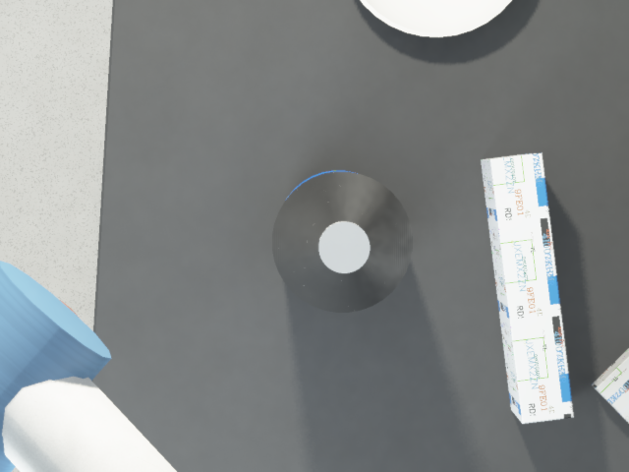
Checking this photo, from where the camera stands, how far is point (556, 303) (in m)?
1.422

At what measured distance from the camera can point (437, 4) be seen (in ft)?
4.886

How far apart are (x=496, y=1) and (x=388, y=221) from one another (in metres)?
0.290

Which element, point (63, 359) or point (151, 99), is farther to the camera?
point (151, 99)

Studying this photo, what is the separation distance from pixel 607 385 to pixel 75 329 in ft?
1.805

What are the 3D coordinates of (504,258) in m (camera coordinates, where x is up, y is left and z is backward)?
(-0.015, -0.133, -1.421)

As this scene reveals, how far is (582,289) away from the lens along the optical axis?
1.505m

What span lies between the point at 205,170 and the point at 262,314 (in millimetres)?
114

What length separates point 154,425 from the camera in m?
1.508

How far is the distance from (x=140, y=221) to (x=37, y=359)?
0.484 m

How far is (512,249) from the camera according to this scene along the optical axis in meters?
1.421

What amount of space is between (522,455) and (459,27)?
32.0 centimetres

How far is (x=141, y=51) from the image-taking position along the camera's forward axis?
1.498m

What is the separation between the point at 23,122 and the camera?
2437 mm

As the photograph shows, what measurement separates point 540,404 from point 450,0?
0.303 m

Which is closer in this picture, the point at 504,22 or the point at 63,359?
the point at 63,359

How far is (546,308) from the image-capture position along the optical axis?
1.422 meters

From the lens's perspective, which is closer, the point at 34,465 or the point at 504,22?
the point at 34,465

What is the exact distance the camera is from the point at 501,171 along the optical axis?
141.9 cm

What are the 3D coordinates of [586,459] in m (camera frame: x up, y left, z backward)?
(-0.166, -0.201, -1.509)

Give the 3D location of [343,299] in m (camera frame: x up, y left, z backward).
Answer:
(-0.039, -0.018, -1.254)
